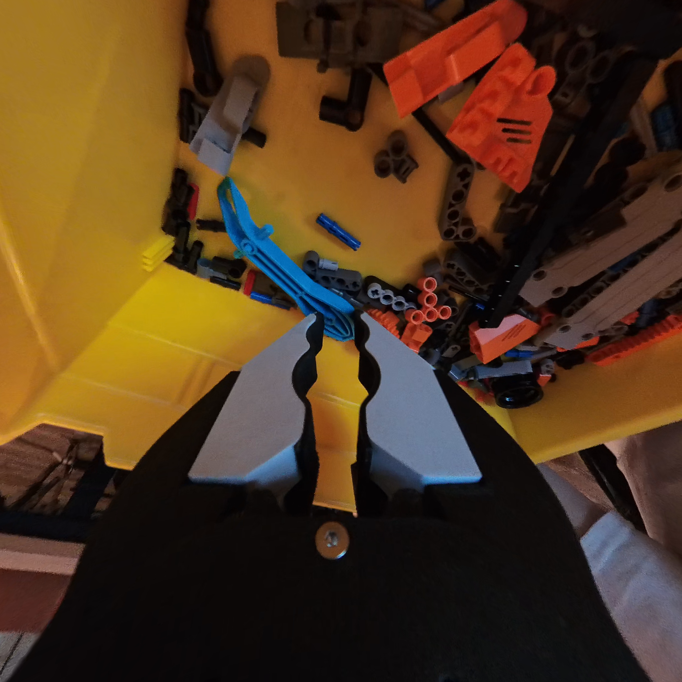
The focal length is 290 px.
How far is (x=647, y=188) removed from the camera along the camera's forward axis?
10.5 centimetres

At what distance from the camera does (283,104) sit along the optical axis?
4.08 inches

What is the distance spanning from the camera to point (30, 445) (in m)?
2.326

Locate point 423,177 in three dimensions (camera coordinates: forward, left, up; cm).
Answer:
(11.8, -3.4, 6.8)

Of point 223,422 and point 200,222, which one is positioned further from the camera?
point 200,222

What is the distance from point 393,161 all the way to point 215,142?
6.7 centimetres

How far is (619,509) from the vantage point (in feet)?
1.454

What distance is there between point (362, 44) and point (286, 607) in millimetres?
138

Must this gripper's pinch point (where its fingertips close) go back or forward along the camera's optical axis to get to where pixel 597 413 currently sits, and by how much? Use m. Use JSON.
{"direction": "forward", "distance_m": 0.024}

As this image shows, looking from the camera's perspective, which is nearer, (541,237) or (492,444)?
(492,444)

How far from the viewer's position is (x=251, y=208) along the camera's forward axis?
132mm

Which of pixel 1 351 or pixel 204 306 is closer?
pixel 1 351

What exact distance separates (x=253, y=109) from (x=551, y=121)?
10.5 centimetres

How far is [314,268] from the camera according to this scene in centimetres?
14.7

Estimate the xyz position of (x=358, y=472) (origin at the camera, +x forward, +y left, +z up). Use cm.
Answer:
(14.0, -0.8, -6.5)

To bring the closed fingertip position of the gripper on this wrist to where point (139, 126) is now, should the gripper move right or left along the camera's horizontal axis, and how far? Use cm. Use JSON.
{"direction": "left", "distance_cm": 6.4}

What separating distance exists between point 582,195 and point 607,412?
133mm

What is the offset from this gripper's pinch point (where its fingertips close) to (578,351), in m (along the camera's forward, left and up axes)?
(0.033, -0.155, -0.021)

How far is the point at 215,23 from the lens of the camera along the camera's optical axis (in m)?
0.090

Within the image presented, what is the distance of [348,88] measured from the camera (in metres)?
0.099

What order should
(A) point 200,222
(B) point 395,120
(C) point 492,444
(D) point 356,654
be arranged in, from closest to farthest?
(D) point 356,654 < (C) point 492,444 < (B) point 395,120 < (A) point 200,222

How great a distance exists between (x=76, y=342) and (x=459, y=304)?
0.589ft

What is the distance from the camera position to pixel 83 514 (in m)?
0.868

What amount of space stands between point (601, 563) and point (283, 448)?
0.828 feet

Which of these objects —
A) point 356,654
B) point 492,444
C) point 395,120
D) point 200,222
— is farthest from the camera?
point 200,222

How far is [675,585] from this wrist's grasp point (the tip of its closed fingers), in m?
0.273

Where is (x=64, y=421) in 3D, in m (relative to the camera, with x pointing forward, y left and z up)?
(0.102, 0.099, -0.029)
